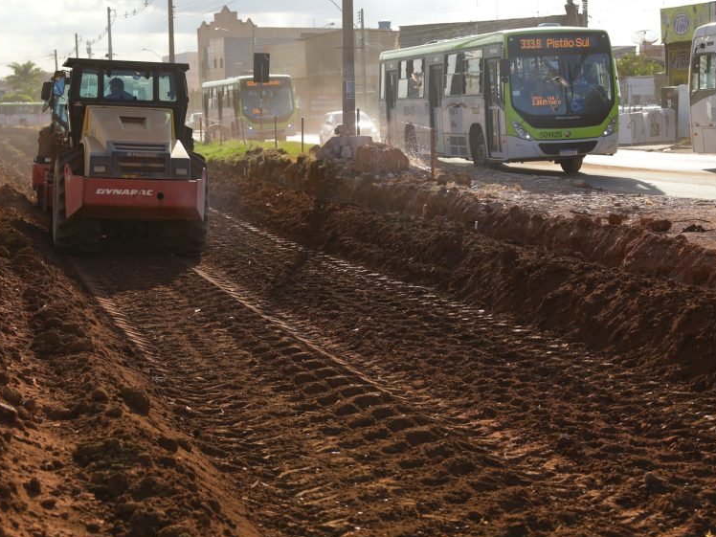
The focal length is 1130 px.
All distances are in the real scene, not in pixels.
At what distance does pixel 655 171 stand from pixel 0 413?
2020 cm

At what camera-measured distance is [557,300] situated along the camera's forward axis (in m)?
10.4

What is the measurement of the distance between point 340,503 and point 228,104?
47.8 meters

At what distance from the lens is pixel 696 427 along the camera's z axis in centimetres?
697

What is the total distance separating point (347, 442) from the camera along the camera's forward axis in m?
6.89

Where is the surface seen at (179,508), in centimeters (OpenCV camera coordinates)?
(-85, 114, 545)

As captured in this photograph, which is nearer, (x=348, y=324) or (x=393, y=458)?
(x=393, y=458)

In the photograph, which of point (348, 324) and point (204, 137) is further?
point (204, 137)

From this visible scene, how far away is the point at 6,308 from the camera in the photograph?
35.0 ft

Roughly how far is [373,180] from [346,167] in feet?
7.00

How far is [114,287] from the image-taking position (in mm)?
13033

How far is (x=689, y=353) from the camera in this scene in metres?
8.44

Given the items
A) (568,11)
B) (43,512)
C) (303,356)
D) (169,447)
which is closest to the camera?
(43,512)

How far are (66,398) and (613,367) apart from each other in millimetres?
4002

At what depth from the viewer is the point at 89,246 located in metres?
15.3

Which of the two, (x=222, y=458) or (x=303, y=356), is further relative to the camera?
(x=303, y=356)

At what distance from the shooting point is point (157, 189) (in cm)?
1434

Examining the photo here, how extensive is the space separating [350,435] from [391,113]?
26517 millimetres

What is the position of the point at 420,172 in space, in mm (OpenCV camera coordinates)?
(1247, -1902, 22424)

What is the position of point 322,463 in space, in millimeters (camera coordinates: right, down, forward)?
(-206, 1126, 6562)

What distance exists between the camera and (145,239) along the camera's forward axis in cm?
1612

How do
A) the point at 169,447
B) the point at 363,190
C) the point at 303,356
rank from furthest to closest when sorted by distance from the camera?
the point at 363,190
the point at 303,356
the point at 169,447

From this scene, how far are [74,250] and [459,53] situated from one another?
560 inches
